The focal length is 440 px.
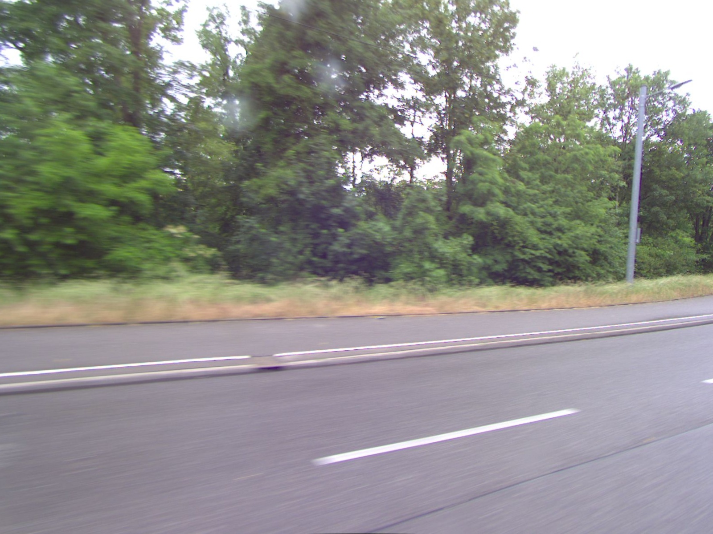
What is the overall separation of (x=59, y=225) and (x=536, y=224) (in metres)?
17.0

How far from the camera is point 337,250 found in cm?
1414

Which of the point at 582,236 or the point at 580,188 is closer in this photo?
the point at 582,236

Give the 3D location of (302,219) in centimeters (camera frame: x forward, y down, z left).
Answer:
(1481, -154, 180)

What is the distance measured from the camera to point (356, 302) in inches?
462

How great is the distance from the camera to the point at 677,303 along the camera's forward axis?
16.3 meters

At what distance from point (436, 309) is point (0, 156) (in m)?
12.3

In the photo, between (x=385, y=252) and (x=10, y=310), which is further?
(x=385, y=252)

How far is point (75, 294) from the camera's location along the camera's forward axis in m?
9.98

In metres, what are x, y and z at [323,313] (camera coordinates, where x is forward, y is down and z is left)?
(10.31, 1.04, 0.77)

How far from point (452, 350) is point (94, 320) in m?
6.74

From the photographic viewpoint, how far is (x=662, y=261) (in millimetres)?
30681

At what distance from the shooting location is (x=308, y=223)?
48.2 feet

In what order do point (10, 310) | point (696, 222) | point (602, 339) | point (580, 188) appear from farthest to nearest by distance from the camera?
point (696, 222), point (580, 188), point (602, 339), point (10, 310)

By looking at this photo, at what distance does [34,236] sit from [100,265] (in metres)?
2.31

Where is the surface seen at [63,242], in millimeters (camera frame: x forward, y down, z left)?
(12836, -681, 8458)

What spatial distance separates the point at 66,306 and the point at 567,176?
20475mm

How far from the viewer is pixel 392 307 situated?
1127 cm

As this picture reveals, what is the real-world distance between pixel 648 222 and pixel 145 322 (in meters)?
35.0

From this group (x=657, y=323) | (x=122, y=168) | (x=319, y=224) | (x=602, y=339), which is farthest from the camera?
(x=319, y=224)

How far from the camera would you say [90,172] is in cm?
1185

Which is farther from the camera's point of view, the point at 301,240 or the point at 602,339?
the point at 301,240

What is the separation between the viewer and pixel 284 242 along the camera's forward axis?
47.1 ft
